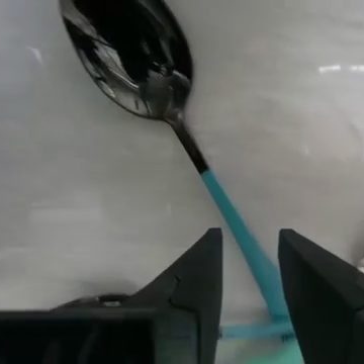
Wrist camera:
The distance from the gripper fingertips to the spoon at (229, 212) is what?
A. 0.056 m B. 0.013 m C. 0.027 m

C

